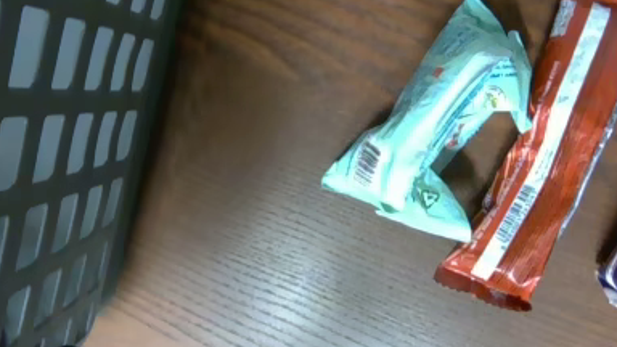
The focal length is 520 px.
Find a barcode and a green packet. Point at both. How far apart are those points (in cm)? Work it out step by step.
Barcode: at (370, 153), depth ≈ 26.0 cm
Green packet: at (469, 79), depth ≈ 23.9 cm
Gap across the image ≈ 5.5 cm
Depth gap = 26.0 − 23.9 = 2.1 cm
Straight-line distance = √(gap across the image² + depth gap²) = √(5.5² + 2.1²) = 5.9 cm
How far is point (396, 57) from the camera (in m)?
0.29
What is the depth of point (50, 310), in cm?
23.6
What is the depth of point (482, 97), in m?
0.24
